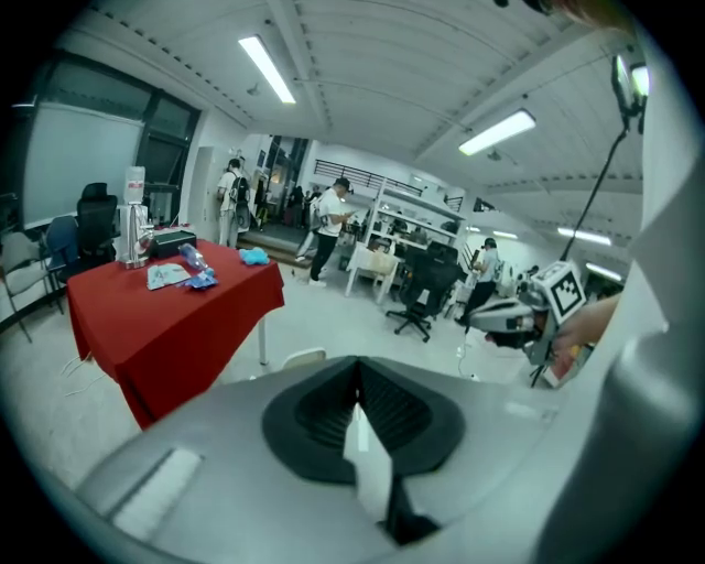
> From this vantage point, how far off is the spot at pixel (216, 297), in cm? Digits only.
44.1
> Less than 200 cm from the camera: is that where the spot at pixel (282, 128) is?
No
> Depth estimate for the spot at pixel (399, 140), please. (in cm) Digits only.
272.6
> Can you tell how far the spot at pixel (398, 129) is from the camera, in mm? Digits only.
2359
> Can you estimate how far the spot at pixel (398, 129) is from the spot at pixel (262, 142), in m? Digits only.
3.641
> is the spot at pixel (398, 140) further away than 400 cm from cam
No
